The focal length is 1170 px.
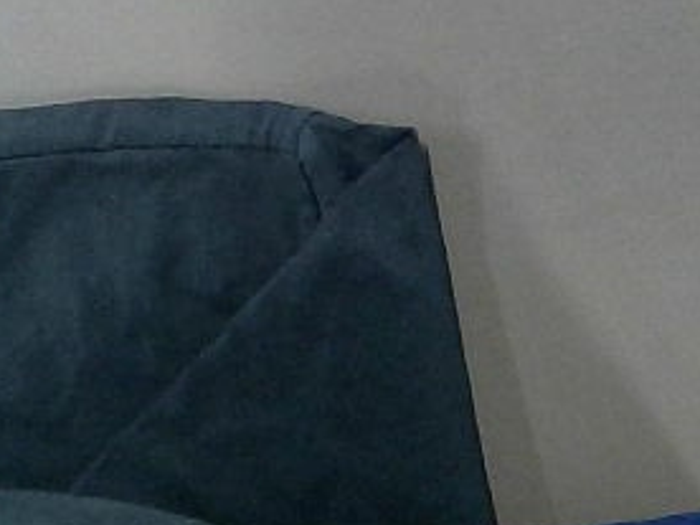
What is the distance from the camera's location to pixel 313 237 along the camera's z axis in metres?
0.306

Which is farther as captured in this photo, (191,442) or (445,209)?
(191,442)

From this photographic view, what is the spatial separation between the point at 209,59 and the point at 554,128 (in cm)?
10.1

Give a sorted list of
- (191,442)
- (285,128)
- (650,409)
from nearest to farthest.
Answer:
(650,409)
(285,128)
(191,442)

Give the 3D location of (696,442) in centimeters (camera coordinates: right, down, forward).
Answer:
(7.9, 4.1, 27.6)

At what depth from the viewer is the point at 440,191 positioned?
11.71 inches

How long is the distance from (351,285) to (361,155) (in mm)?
33

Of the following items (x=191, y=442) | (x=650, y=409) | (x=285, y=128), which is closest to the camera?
(x=650, y=409)

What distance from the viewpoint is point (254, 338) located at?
32.1cm

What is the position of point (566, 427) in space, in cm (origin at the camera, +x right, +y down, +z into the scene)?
(5.2, 3.9, 28.9)

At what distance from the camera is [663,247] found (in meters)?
0.274

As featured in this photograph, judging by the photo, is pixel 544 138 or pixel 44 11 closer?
pixel 544 138

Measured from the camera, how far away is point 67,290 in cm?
35.3

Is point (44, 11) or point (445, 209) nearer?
point (445, 209)

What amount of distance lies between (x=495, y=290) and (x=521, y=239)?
0.014 meters

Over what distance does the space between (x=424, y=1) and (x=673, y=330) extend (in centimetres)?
10.0

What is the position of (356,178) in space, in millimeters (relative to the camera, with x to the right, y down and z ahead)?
(2, -21, 298)

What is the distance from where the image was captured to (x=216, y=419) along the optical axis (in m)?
0.330

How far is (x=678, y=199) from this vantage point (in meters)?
0.271

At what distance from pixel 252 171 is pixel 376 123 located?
1.49 inches

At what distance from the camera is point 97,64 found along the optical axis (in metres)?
0.343

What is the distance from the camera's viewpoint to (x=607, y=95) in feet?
0.904

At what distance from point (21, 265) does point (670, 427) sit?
197 millimetres
